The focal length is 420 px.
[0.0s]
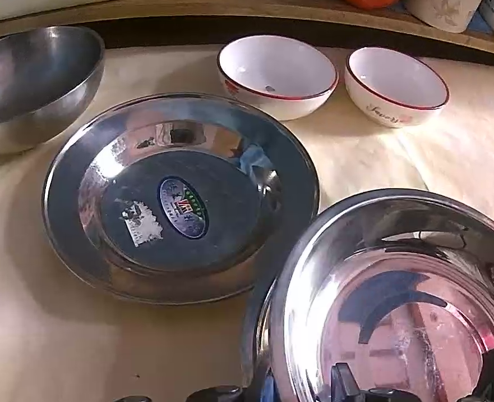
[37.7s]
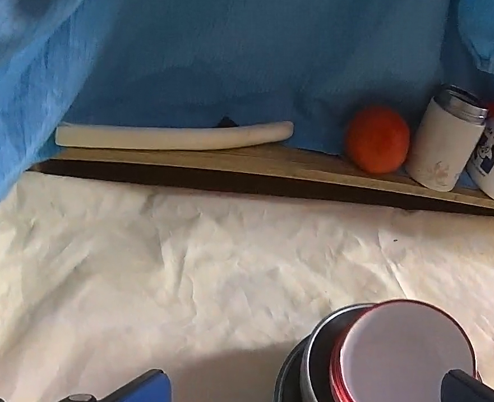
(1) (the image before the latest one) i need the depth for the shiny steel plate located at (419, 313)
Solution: About 18.8 centimeters.
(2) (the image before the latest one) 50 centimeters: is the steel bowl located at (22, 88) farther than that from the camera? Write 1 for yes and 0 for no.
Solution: 0
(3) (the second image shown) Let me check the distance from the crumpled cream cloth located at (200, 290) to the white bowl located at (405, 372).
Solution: Best guess: 17.8 centimeters.
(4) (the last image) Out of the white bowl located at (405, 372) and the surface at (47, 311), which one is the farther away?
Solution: It would be the surface at (47, 311).
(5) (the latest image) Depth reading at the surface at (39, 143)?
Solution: Roughly 32.5 centimeters from the viewpoint.
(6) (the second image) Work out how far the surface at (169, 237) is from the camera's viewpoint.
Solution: 38.6 centimeters, roughly.
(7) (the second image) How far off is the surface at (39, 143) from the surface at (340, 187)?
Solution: Just about 31.1 centimeters.
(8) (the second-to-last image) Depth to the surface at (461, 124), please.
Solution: Roughly 34.1 centimeters.
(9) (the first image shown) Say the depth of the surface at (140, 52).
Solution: Maybe 33.4 centimeters.
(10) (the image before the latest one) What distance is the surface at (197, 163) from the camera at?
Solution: Roughly 26.6 centimeters.
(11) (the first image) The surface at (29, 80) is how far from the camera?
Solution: The depth is 27.6 centimeters.
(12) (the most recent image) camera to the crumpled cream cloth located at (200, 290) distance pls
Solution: It's roughly 33.9 centimeters from the lens.
